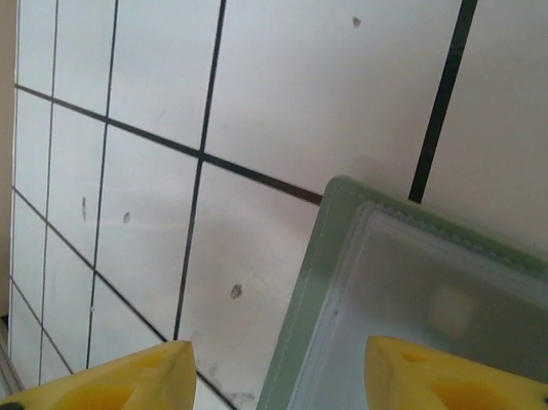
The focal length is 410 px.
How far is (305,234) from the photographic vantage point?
0.14 metres

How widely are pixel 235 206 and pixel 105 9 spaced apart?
16.3cm

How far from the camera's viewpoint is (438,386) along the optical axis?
69 mm

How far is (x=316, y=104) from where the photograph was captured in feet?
0.44

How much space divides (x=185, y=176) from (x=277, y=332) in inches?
3.30

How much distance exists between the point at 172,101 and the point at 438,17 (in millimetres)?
127

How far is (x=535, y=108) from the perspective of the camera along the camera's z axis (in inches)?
3.61

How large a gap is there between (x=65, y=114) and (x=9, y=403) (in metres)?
0.27

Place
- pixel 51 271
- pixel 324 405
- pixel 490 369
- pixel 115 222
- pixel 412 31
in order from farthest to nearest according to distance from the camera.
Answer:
pixel 51 271, pixel 115 222, pixel 324 405, pixel 412 31, pixel 490 369

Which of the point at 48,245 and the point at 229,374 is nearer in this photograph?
the point at 229,374

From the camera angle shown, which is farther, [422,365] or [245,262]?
[245,262]

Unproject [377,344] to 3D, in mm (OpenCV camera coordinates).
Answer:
(21, 29, 83)

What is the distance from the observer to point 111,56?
0.781ft

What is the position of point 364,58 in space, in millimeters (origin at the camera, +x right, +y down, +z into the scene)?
(27, -44, 121)

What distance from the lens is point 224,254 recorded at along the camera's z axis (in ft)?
0.56

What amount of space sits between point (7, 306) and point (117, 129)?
0.39 metres

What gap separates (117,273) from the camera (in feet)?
0.80

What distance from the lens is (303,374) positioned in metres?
0.14

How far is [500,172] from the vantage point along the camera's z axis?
0.10 meters

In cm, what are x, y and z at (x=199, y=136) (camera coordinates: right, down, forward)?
(-3.3, -3.0, 18.1)

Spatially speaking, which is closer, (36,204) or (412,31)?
(412,31)

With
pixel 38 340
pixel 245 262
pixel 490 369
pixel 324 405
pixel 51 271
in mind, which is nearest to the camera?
pixel 490 369

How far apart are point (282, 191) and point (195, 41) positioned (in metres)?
0.08
